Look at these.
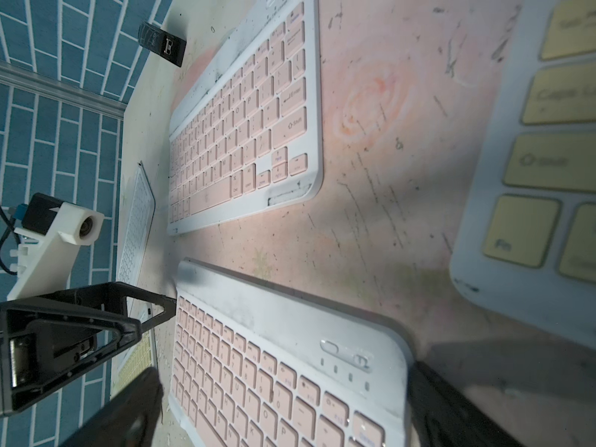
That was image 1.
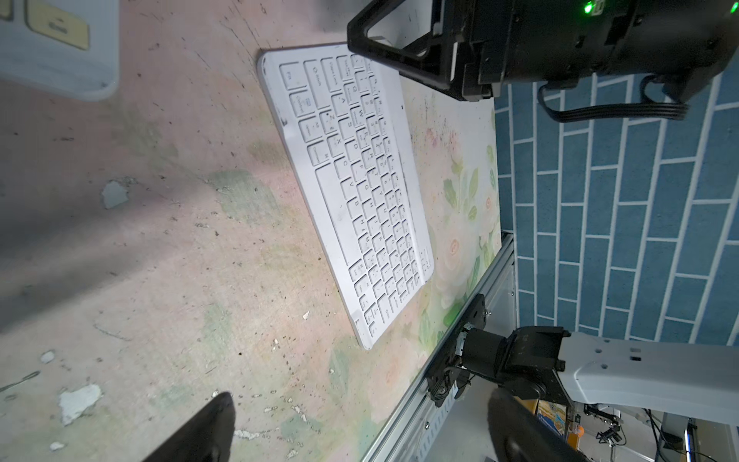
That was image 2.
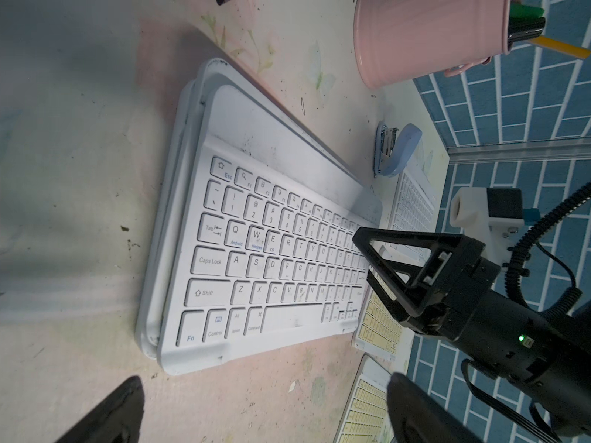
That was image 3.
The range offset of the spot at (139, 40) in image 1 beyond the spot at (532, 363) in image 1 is 254 millimeters.
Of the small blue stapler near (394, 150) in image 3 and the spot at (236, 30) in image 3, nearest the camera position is the spot at (236, 30) in image 3.
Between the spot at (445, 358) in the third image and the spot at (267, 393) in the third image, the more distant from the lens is the spot at (445, 358) in the third image.
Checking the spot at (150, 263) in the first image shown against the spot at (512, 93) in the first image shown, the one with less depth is the spot at (512, 93) in the first image shown.
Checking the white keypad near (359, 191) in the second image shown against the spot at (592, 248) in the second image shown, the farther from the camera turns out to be the spot at (592, 248) in the second image shown.
